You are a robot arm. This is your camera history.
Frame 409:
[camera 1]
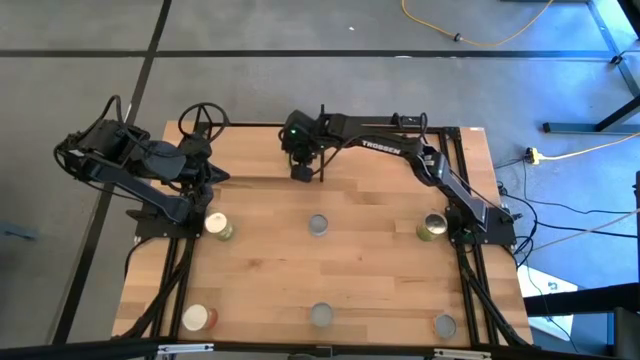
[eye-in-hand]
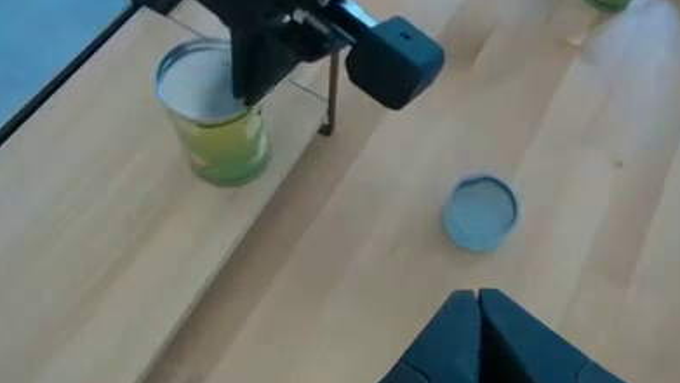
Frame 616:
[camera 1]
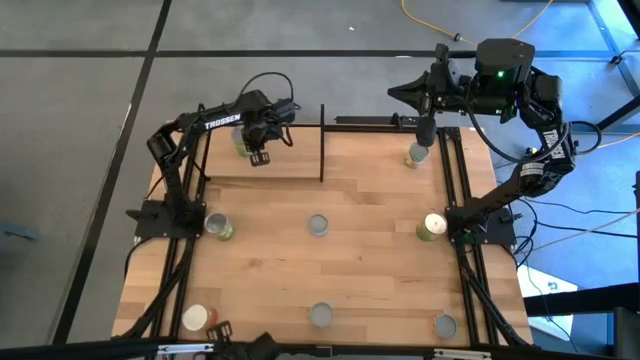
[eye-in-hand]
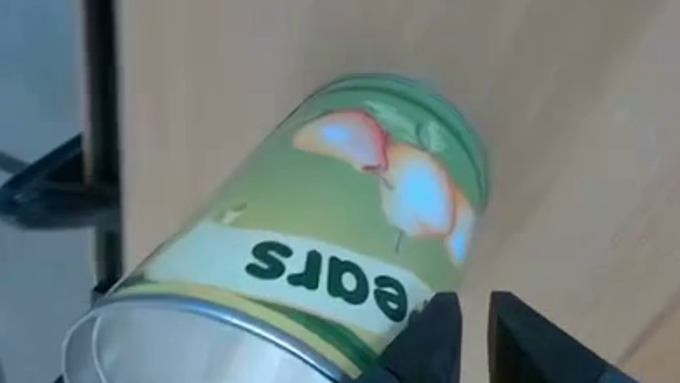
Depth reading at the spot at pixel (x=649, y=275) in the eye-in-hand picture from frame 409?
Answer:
It's roughly 49.8 centimetres from the lens.
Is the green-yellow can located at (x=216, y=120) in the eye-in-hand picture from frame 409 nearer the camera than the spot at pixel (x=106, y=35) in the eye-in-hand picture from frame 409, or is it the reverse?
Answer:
The green-yellow can located at (x=216, y=120) in the eye-in-hand picture from frame 409, by the look of it.
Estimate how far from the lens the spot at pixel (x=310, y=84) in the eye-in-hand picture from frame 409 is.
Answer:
Around 57.3 centimetres.
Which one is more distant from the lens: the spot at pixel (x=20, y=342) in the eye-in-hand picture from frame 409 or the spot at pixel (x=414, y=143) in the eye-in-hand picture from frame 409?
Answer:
the spot at pixel (x=414, y=143) in the eye-in-hand picture from frame 409
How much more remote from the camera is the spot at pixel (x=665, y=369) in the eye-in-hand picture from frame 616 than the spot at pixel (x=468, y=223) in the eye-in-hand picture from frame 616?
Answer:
10.0 centimetres more distance.
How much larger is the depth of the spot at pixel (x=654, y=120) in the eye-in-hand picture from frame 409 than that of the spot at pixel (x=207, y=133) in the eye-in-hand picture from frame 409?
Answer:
Close to 17.6 centimetres.
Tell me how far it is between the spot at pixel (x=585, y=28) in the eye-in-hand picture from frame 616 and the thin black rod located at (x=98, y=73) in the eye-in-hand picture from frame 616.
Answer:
Approximately 17.6 centimetres.
